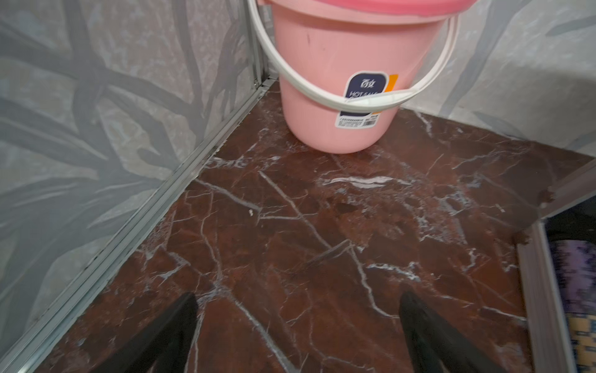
How much left-right adjustment before the fingers are lined up with the pink bucket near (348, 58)?
right by 0.048 m
What's the end-effector-frame vertical offset between the gripper's line and the pink bucket?
up by 0.098 m
How much further along its pointing direction must the tool tip go to reach the level of the pink bucket?
~0.159 m
